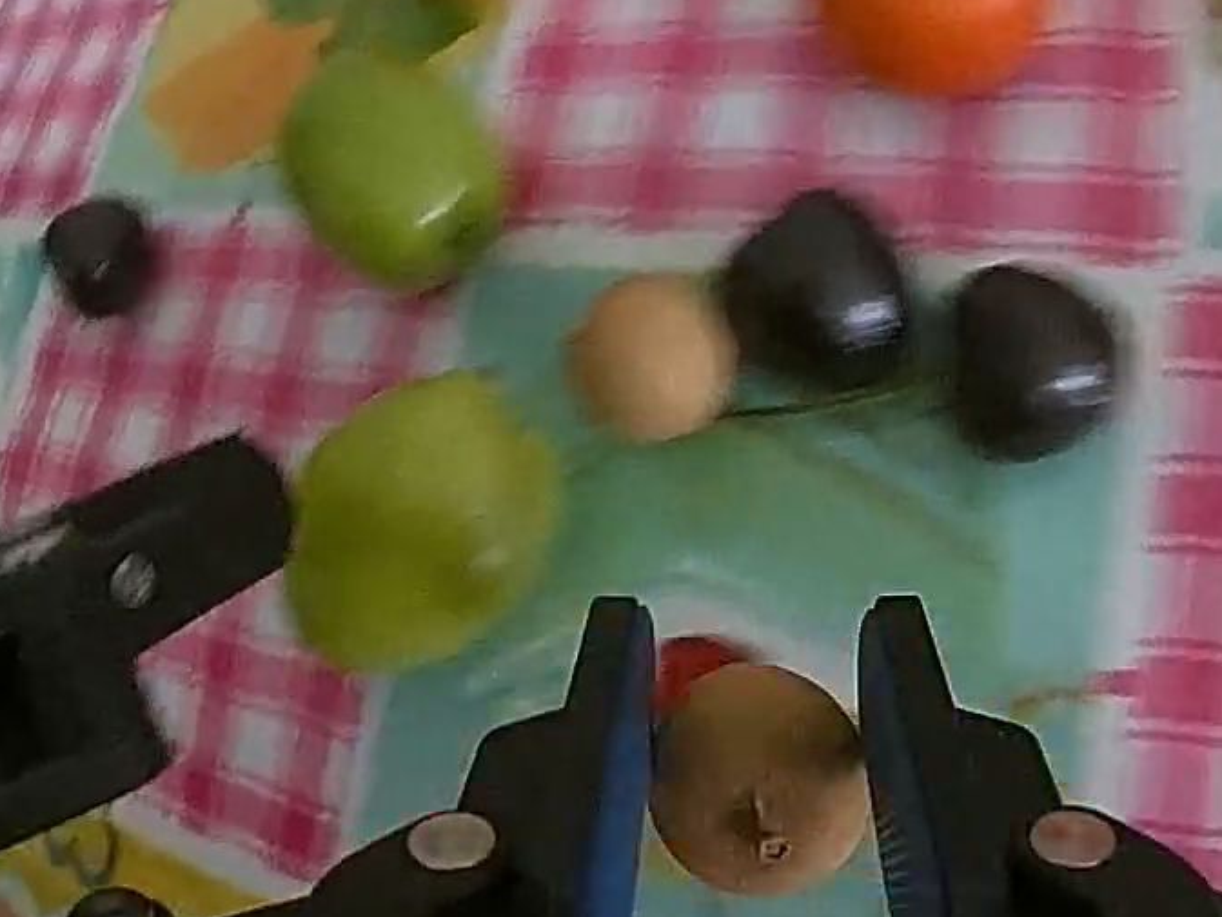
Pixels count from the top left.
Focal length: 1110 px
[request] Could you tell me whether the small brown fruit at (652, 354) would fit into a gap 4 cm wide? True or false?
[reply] true
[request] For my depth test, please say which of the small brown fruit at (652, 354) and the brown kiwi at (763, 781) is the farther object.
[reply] From the camera's viewpoint, the farther of the small brown fruit at (652, 354) and the brown kiwi at (763, 781) is the small brown fruit.
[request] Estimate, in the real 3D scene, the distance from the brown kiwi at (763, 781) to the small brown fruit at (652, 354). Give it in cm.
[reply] The vector from the brown kiwi at (763, 781) to the small brown fruit at (652, 354) has a length of 6.5 cm.
